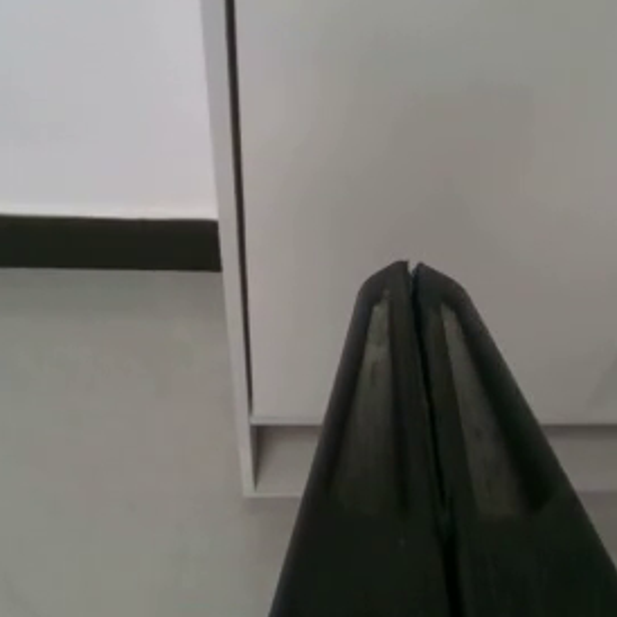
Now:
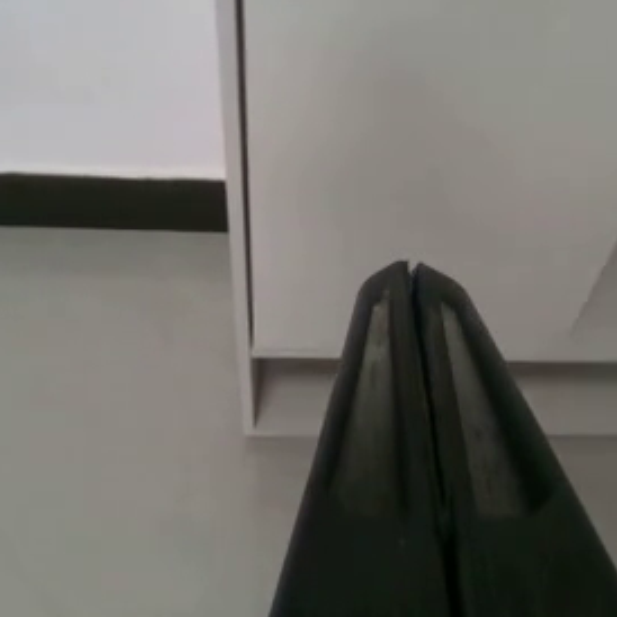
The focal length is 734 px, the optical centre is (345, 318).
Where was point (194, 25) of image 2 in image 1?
[187, 63]
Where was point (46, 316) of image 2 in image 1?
[35, 365]
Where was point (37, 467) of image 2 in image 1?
[24, 532]
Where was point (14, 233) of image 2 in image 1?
[3, 274]
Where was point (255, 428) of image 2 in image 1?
[255, 490]
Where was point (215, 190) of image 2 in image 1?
[208, 229]
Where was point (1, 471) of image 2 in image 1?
out of view
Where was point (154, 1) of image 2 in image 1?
[143, 38]
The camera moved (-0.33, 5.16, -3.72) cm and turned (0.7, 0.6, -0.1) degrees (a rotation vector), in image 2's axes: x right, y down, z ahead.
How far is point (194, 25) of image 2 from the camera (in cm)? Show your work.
Same point in image 1: (187, 63)
Lens distortion: small
Without the rotation = (187, 63) rotated by (-0.7, -0.6, 0.1) degrees = (180, 72)
Shift in y = 72 − 25 = 47 px
Pixels from centre = 72 − 318 = -246 px
Depth = (focal length × move down − pixels from centre × move ahead) ÷ shift = (734 × 5.16 − (-246) × (-3.72)) ÷ 47 = (3787.44 − 915.12) ÷ 47 = 2872.32 ÷ 47 = 61.1 cm
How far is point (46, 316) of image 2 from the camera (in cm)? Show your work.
Same point in image 1: (35, 365)
Lens distortion: small
Without the rotation = (35, 365) rotated by (-0.7, -0.6, 0.1) degrees = (26, 374)
Shift in y = 374 − 316 = 58 px
Pixels from centre = 374 − 318 = 56 px
Depth = (focal length × move down − pixels from centre × move ahead) ÷ shift = (734 × 5.16 − 56 × (-3.72)) ÷ 58 = (3787.44 − (-208.32)) ÷ 58 = 3995.76 ÷ 58 = 68.9 cm
